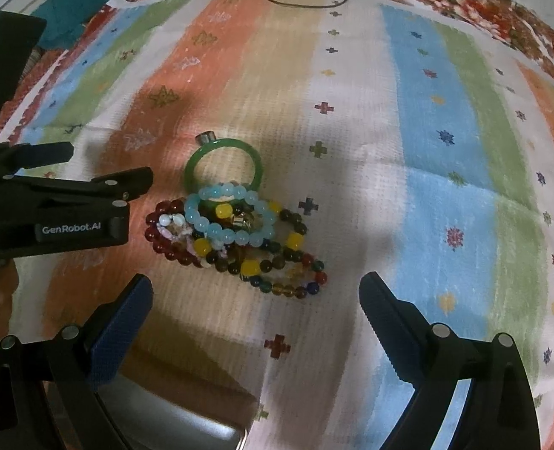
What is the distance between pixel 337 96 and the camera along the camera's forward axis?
10.03 inches

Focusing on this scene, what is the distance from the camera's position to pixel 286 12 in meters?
0.322

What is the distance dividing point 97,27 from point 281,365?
732 millimetres

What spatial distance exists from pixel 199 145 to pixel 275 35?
0.697 ft

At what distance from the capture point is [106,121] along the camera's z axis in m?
0.261

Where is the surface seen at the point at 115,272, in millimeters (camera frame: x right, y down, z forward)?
(-144, 45, 200)

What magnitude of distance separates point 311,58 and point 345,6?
196 mm

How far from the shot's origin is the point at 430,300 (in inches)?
7.27

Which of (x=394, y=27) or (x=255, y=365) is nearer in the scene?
(x=255, y=365)

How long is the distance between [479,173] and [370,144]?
0.134 meters

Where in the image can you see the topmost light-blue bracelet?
[231,213]

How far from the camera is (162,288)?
0.199 metres

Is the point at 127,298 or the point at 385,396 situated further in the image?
the point at 385,396

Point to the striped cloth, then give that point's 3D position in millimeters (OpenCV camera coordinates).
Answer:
[432,141], at (165, -84, 232)

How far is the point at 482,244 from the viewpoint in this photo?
19.5cm

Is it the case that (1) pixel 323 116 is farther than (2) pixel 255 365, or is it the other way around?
(1) pixel 323 116

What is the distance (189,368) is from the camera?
17.9 centimetres

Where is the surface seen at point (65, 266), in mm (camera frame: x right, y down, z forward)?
(-210, 47, 197)

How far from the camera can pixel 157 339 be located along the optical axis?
0.185 m
